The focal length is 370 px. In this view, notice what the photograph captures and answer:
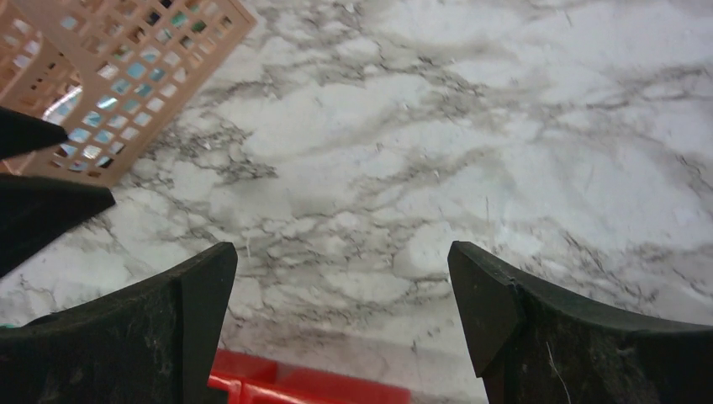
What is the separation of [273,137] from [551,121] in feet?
0.838

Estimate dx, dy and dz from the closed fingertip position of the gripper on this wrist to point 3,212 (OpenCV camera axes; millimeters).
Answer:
(-171, -14, 31)

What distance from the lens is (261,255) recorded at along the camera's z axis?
351 mm

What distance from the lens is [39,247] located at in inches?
7.88

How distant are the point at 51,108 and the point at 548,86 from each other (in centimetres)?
51.6

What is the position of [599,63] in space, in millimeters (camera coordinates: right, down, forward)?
(201, -118, 303)

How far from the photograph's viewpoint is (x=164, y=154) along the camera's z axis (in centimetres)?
39.7

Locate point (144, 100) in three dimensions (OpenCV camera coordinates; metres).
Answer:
(-0.215, -0.104, 0.361)

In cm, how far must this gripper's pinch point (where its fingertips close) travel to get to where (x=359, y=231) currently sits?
18.2

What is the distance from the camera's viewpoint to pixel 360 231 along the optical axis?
1.085 ft

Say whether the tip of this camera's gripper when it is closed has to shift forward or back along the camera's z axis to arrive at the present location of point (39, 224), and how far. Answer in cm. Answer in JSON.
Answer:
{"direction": "forward", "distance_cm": 4.6}

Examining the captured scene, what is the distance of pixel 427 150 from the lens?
12.88 inches

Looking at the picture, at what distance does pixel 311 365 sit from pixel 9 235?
233 mm

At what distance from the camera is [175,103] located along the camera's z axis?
393mm

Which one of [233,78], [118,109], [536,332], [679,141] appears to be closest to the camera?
[536,332]

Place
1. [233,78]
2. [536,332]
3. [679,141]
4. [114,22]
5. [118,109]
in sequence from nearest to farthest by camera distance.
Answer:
[536,332] → [679,141] → [114,22] → [118,109] → [233,78]

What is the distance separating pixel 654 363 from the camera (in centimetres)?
5.1

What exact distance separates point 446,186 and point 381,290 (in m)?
0.107

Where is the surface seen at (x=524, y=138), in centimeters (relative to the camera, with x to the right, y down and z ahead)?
(14.0, -5.6, 30.9)

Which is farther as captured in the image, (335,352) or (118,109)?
(118,109)

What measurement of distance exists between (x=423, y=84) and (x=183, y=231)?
0.281 m

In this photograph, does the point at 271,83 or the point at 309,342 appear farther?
the point at 271,83

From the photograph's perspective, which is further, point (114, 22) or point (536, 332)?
point (114, 22)

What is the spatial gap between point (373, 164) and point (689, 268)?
25.6cm

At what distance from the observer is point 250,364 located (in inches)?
12.34

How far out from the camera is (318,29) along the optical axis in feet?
1.226

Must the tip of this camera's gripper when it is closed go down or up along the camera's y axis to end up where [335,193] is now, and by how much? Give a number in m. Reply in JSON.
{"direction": "up", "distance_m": 0.029}
